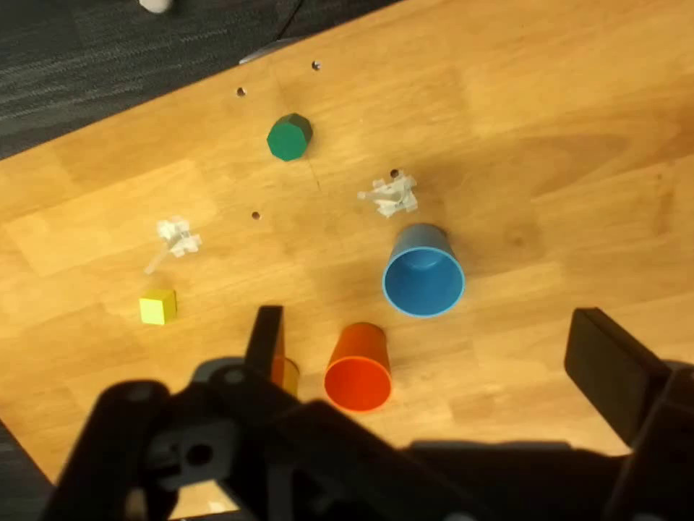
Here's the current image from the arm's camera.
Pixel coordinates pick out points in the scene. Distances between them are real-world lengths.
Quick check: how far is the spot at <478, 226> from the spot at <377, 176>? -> 120 millimeters
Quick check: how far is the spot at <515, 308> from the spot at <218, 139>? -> 375 millimeters
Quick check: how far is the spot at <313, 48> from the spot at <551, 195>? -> 276 millimeters
